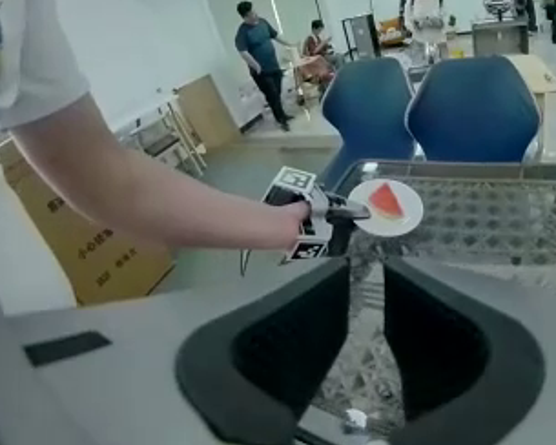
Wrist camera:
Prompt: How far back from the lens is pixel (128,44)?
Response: In camera coordinates, pixel (128,44) has a depth of 243.3 centimetres.

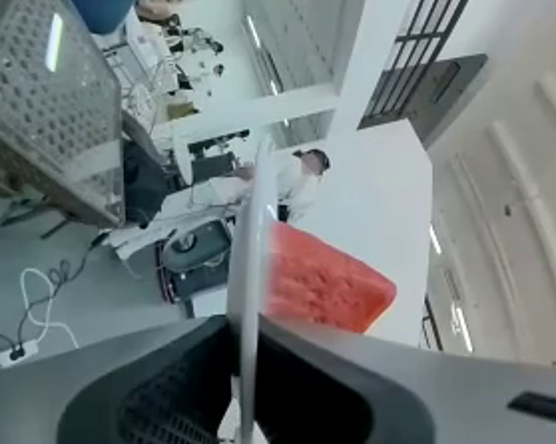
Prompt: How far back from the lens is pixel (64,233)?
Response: In camera coordinates, pixel (64,233) has a depth of 135.7 centimetres.

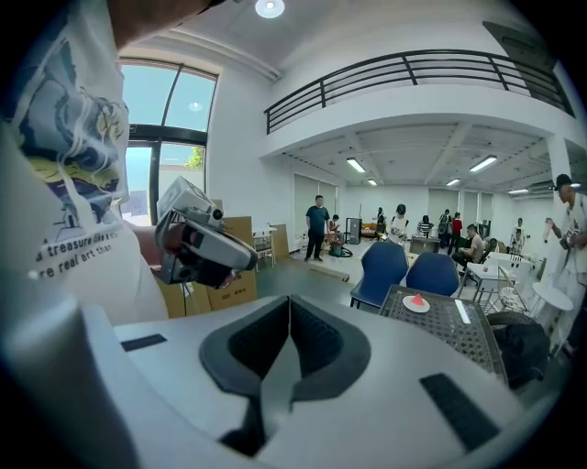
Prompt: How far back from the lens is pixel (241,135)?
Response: In camera coordinates, pixel (241,135) has a depth of 249.6 centimetres.

